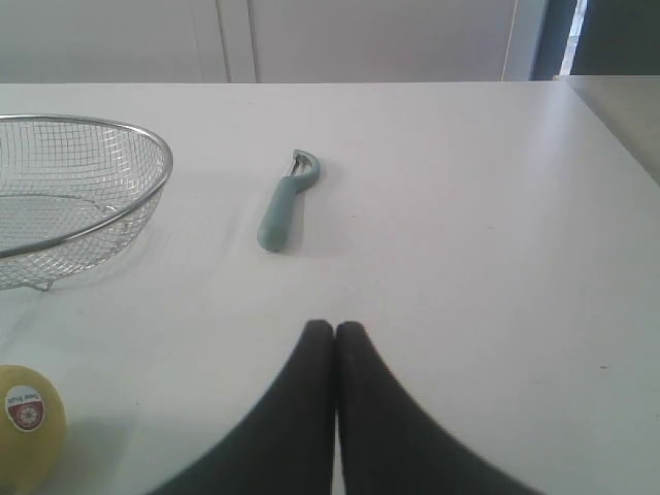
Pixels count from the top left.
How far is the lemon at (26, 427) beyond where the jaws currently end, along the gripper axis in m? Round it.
0.09 m
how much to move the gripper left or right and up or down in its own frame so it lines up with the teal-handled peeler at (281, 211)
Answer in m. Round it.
left by 0.04 m, down by 0.07 m
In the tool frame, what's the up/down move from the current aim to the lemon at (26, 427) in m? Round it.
down by 0.10 m
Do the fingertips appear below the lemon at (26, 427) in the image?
no
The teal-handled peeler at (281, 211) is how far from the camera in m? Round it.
0.43 m
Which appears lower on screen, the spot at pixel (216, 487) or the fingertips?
the spot at pixel (216, 487)
